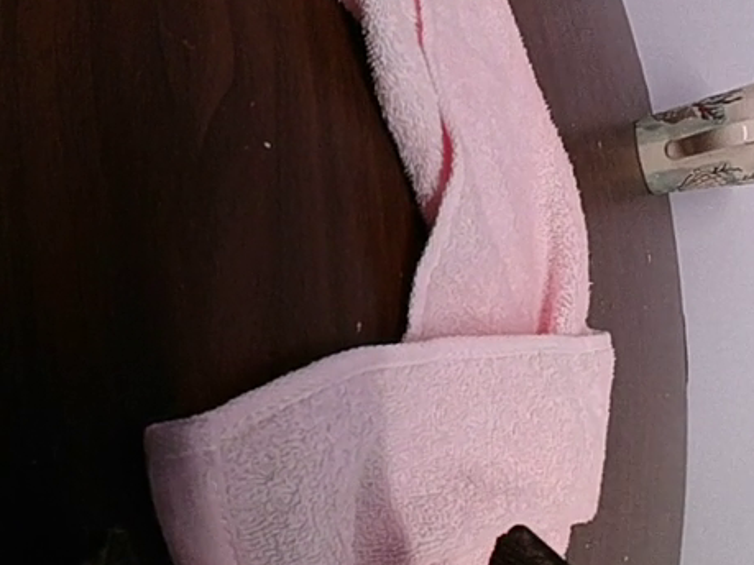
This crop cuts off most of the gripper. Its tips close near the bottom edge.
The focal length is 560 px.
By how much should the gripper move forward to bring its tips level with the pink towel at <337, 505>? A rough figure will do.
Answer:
about 2 cm
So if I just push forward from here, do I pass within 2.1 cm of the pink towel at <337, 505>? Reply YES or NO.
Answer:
YES
